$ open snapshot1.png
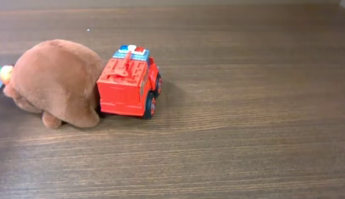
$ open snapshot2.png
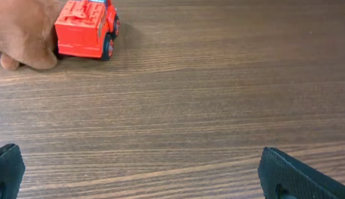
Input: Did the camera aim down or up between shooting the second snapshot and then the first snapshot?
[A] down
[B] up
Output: [B]
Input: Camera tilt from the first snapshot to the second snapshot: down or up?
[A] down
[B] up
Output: [A]
